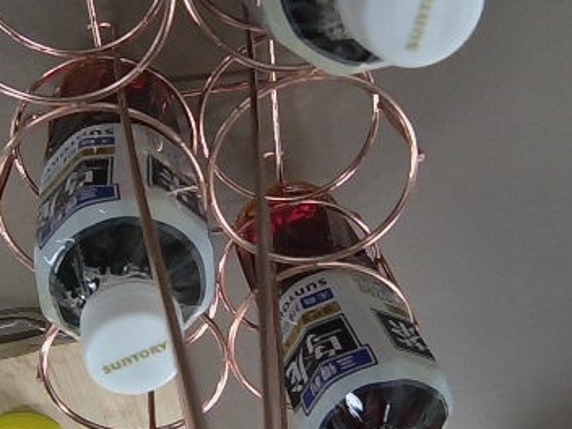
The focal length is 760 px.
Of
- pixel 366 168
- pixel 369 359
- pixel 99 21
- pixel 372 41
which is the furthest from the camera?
pixel 366 168

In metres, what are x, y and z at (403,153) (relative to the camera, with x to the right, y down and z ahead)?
(0.068, -0.035, 0.447)

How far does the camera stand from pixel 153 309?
0.236m

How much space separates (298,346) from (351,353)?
32 millimetres

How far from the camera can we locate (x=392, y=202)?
0.466 meters

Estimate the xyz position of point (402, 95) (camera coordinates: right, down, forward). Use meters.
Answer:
(0.064, -0.066, 0.425)

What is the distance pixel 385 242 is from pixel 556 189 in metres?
0.105

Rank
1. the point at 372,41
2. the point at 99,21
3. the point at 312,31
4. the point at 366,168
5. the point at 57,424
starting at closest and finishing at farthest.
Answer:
the point at 372,41 < the point at 312,31 < the point at 99,21 < the point at 366,168 < the point at 57,424

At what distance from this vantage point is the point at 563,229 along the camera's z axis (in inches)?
19.28

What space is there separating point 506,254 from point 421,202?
7.3 centimetres

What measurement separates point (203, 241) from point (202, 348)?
256mm

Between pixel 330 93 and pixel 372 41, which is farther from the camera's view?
pixel 330 93

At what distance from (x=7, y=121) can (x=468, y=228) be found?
0.284 metres

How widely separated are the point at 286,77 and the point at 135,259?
0.599ft

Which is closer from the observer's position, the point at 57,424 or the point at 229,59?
the point at 229,59

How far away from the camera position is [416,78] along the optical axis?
420 mm

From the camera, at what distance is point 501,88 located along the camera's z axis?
0.429m

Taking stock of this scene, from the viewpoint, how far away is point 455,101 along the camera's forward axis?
43.1 centimetres

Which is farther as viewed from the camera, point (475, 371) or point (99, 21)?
point (475, 371)

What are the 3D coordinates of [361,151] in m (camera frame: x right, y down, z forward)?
(0.042, -0.035, 0.431)

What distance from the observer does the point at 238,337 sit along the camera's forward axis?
51.4 cm

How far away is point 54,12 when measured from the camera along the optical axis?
378 mm

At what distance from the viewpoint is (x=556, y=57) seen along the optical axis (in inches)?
16.61
